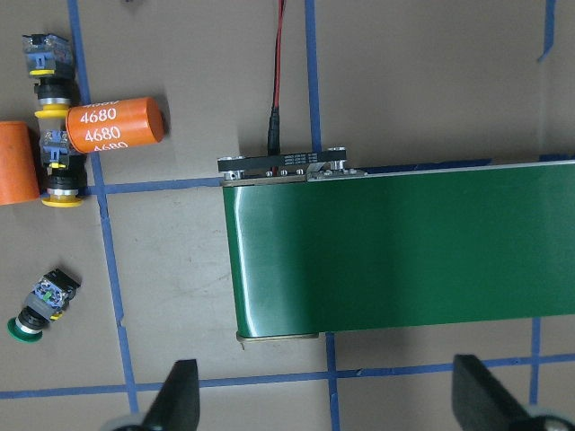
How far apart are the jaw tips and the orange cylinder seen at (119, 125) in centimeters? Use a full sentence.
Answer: The orange cylinder seen at (119, 125) sits 33.3 cm from the gripper's fingertips.
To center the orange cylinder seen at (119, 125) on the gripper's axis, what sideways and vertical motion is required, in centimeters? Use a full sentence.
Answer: The in-plane displacement from the gripper axis to the orange cylinder seen at (119, 125) amounts to 17.9 cm left and 11.8 cm up.
